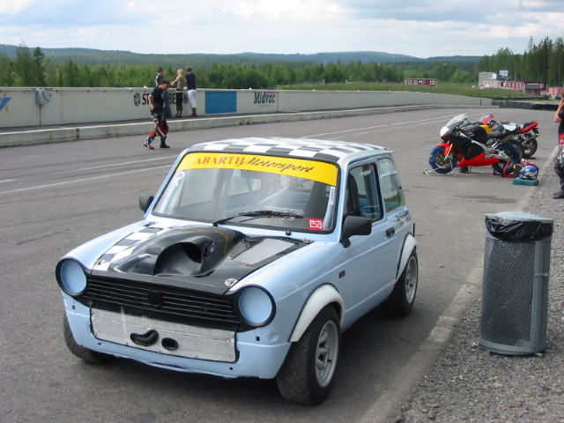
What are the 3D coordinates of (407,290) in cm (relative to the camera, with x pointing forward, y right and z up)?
(637, 112, -70)

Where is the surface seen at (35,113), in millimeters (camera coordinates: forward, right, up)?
(23109, -7942, 3168)

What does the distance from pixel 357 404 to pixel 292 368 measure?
566mm

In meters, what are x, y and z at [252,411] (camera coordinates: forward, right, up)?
(4.27, -0.18, -1.19)

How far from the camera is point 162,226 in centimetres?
515

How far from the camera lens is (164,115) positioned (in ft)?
64.8

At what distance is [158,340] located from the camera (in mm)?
4199

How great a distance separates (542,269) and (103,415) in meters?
3.19

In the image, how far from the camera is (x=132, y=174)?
48.7ft

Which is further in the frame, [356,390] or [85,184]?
[85,184]

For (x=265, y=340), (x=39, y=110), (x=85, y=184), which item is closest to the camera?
(x=265, y=340)

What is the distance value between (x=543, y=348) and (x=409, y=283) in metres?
1.42

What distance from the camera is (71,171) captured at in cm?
1495

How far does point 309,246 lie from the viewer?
4719mm

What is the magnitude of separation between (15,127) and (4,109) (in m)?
0.61

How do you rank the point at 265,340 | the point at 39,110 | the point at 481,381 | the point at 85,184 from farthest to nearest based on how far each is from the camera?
1. the point at 39,110
2. the point at 85,184
3. the point at 481,381
4. the point at 265,340

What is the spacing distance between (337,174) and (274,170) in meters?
0.47

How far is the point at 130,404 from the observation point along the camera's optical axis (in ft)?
14.1

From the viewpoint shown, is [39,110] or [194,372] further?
[39,110]

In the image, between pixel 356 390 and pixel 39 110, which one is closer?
pixel 356 390

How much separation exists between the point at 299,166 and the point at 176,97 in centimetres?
2461

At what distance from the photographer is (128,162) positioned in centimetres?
1673

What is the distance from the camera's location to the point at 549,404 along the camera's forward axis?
14.7ft
